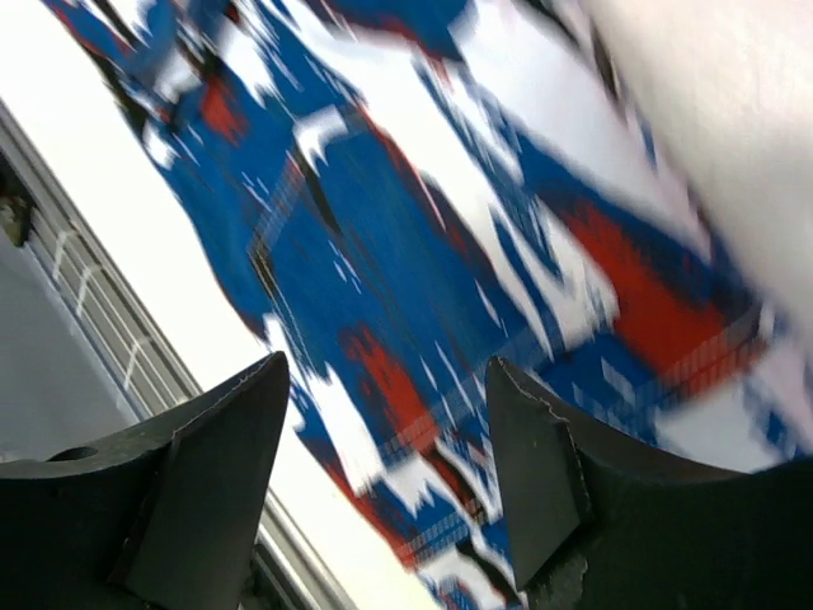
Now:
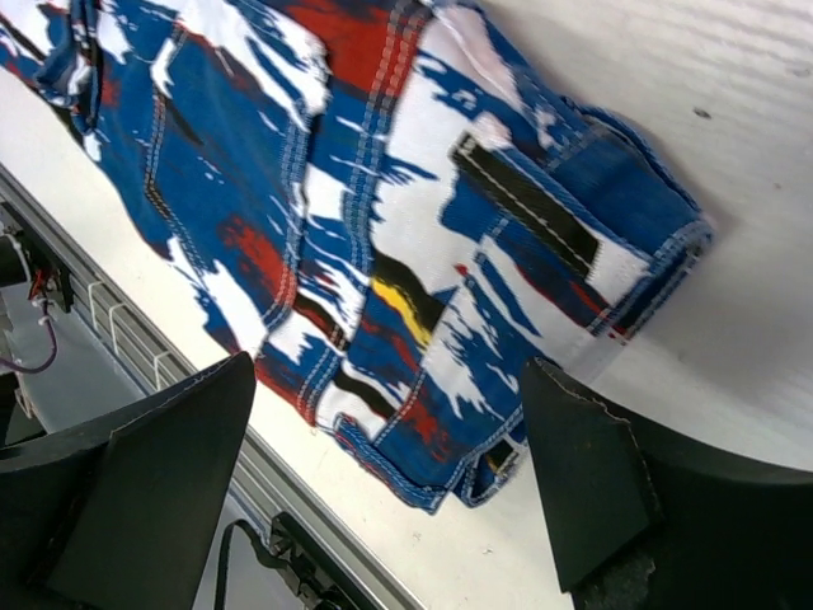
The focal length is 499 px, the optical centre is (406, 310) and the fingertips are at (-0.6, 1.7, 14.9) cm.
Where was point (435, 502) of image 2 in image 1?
out of view
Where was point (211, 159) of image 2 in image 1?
[350, 257]
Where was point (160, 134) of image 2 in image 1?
[290, 204]
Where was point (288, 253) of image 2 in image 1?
[443, 410]
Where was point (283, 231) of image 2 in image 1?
[440, 386]
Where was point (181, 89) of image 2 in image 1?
[334, 172]
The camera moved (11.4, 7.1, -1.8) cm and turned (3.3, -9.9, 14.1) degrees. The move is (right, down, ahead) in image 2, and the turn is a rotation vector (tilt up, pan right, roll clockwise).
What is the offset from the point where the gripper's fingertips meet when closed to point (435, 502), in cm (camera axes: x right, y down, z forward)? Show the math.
Same point in image 1: out of view, so can't triangulate
Depth ≈ 20.3 cm
Right of the camera = (x - centre x) * depth / focal length = (435 - 406) * 20.3 / 499 = 1.2 cm
Down from the camera = (y - centre y) * depth / focal length = (502 - 310) * 20.3 / 499 = 7.8 cm
From the fingertips = (right, down, depth) - fingertips = (1.2, 7.8, 20.3) - (-0.6, 1.7, 14.9) = (1.8, 6.1, 5.4) cm
Would closing now pinch that exact spot? no
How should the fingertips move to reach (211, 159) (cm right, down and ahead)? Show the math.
Same point in image 1: (350, 257)
Lens distortion: small
Without the rotation = (350, 257) rotated by (-3.3, 9.9, -14.1) degrees = (428, 290)
Disparity in x = 428 - 211 = 217 px
Pixels from centre = 428 - 406 = 22 px
Depth = (focal length * move right - pixels from centre * move ahead) / disparity = (499 * 11.4 - 22 * (-1.8)) / 217 = (5688.6 - (-39.6)) / 217 = 5728.2 / 217 = 26.4 cm
Right of the camera = (x - centre x) * depth / focal length = (211 - 406) * 26.4 / 499 = -10.3 cm
Down from the camera = (y - centre y) * depth / focal length = (159 - 310) * 26.4 / 499 = -8.0 cm
From the fingertips = (right, down, depth) - fingertips = (-10.3, -8.0, 26.4) - (-0.6, 1.7, 14.9) = (-9.7, -9.7, 11.5) cm
Would closing now pinch that exact spot? no
